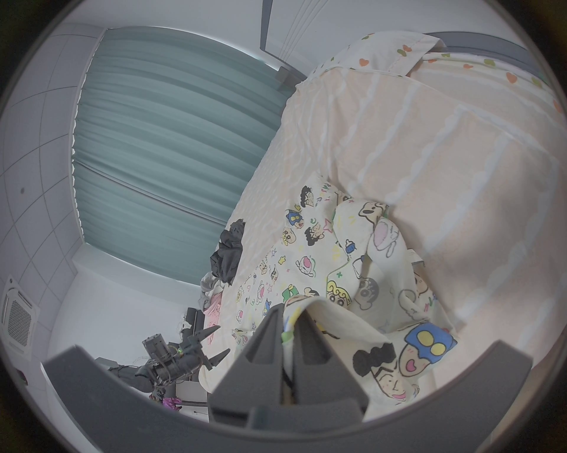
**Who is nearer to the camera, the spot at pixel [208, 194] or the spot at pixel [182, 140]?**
spot at pixel [182, 140]

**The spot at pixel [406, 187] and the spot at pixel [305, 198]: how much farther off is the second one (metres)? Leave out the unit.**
0.14

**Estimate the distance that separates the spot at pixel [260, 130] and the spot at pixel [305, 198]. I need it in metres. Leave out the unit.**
1.38

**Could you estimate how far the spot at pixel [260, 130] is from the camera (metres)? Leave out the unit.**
1.33

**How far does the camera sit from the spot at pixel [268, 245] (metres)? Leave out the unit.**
0.47

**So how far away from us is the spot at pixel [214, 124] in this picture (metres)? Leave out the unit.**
1.20

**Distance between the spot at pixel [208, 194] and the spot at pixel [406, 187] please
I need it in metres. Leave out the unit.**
1.81

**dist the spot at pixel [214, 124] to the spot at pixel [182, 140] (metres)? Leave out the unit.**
0.37

